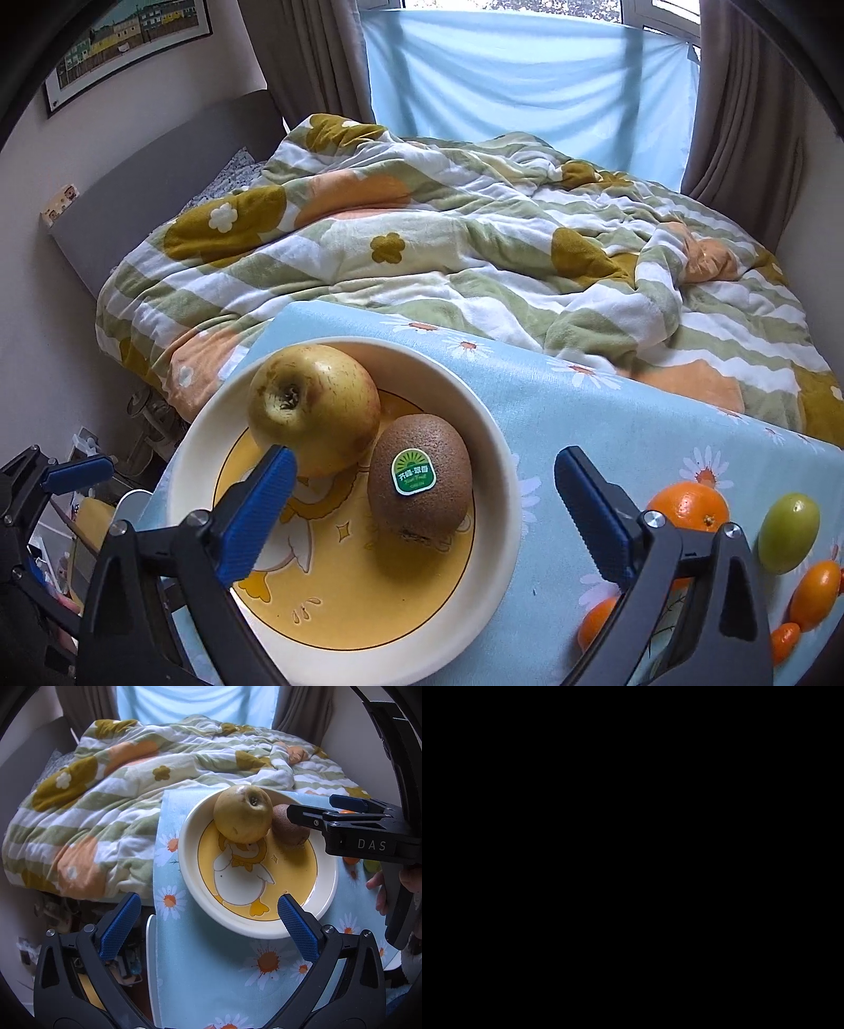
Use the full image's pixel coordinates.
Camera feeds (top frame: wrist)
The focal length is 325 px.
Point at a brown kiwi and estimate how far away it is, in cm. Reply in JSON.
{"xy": [420, 477], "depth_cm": 13.1}
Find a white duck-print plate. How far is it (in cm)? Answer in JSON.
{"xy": [507, 475], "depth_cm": 13.5}
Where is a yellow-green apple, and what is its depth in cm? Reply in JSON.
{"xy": [314, 407], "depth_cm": 13.6}
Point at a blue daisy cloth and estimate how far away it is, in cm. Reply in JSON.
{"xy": [607, 417], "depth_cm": 18.0}
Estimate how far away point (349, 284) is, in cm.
57.5
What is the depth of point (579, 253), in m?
0.491
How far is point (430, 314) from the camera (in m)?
0.433
